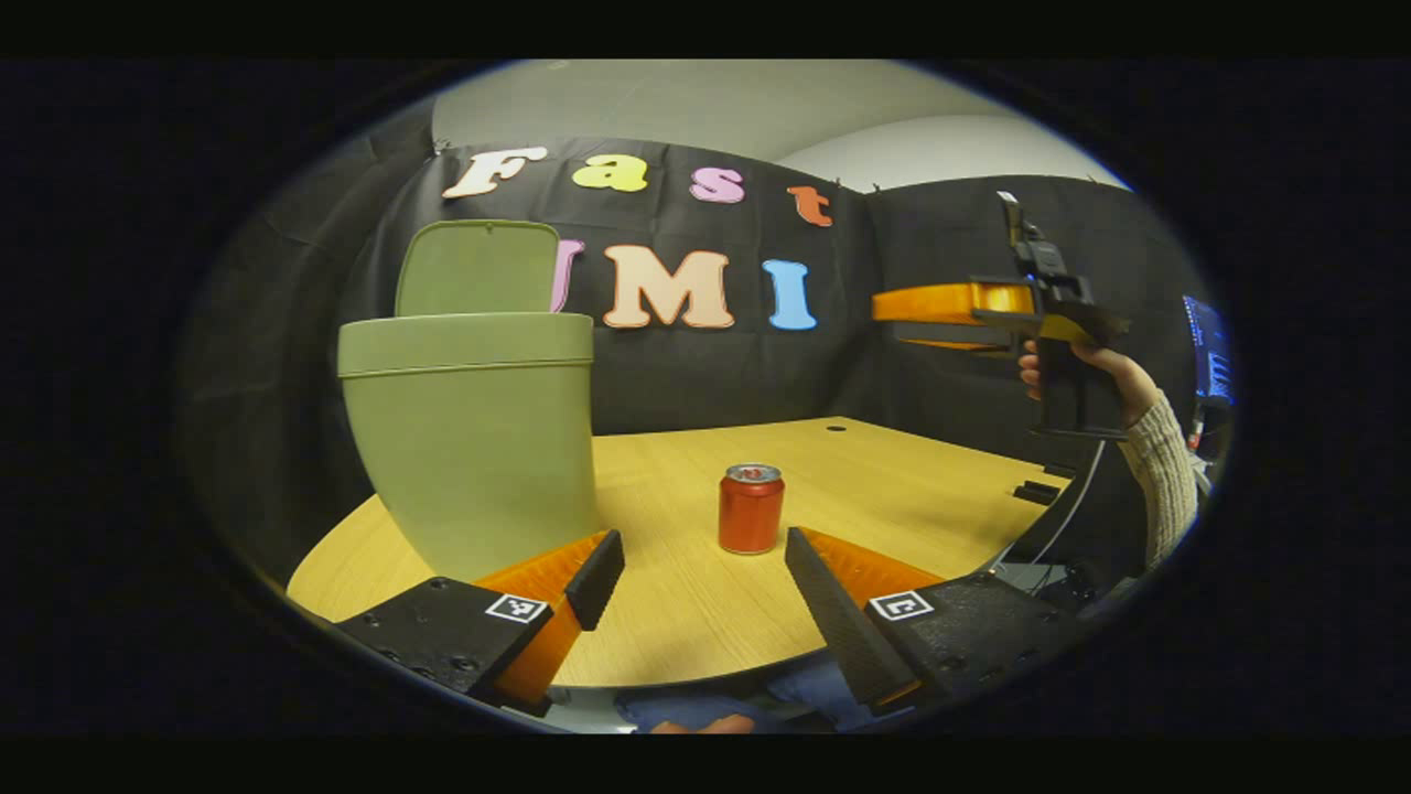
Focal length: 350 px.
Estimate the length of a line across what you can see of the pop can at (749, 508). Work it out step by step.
Real size ≈ 6.0 cm
Edge pixels: (719, 507), (781, 511)
Size in the image = sqrt((781 - 719)^2 + (511 - 507)^2) = 62 px
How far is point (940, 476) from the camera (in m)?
0.519
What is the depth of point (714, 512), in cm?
43.2
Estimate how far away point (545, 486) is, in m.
0.233
